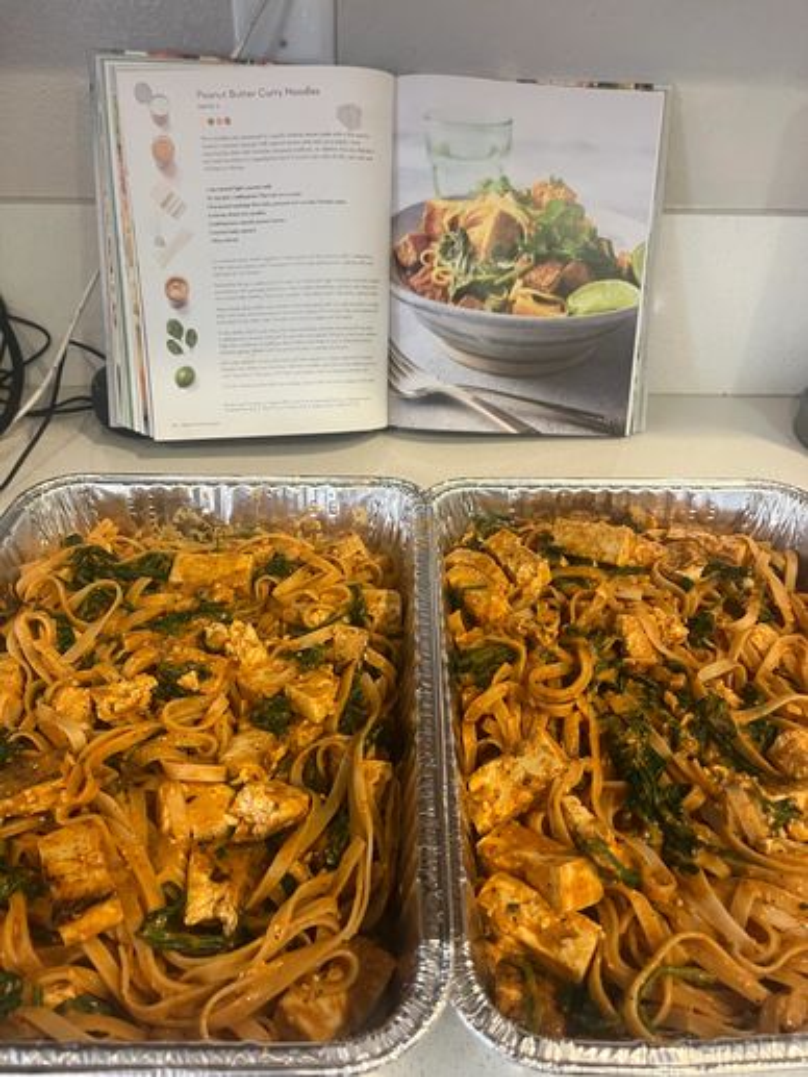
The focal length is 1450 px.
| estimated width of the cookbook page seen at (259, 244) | 16.1 cm |
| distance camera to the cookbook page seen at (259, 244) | 91.7 cm |
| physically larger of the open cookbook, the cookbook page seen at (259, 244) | the open cookbook |
